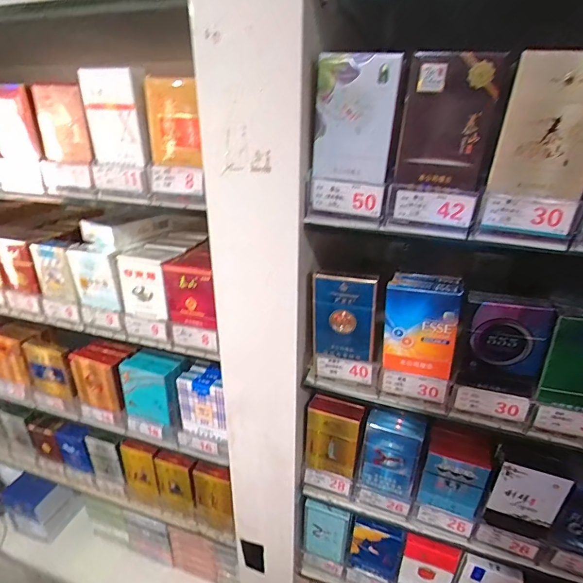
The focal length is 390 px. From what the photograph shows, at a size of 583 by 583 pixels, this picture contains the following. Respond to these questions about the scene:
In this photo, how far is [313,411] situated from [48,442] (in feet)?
1.573

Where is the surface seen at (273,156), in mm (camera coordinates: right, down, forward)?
(-13, -100, 286)

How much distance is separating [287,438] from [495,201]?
299mm

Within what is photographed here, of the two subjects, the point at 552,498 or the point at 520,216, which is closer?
the point at 520,216

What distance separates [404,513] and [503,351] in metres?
0.227

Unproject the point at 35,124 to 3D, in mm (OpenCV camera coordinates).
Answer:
(-245, -160, 371)

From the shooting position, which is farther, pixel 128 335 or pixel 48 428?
pixel 48 428

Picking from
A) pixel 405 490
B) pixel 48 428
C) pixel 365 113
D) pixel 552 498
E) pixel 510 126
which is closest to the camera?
pixel 510 126

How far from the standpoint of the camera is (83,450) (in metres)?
0.603

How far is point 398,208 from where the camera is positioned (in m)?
0.283

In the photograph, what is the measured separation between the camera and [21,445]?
0.652 m

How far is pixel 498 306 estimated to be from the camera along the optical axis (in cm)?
29.0

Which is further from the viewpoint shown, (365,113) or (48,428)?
(48,428)

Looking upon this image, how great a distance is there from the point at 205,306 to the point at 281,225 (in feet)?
0.436

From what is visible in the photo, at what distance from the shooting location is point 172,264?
0.388 meters

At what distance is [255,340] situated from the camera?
1.218 feet

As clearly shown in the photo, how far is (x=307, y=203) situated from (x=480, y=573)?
44.7cm

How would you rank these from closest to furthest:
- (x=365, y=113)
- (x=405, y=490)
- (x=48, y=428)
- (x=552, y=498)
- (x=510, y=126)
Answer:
(x=510, y=126)
(x=365, y=113)
(x=552, y=498)
(x=405, y=490)
(x=48, y=428)

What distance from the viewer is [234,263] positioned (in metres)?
0.341

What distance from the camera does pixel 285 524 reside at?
1.592 feet

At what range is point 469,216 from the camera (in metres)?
0.269

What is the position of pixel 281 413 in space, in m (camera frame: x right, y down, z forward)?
(-0.010, 0.126, 0.401)

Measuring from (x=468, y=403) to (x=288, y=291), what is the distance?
0.181 meters
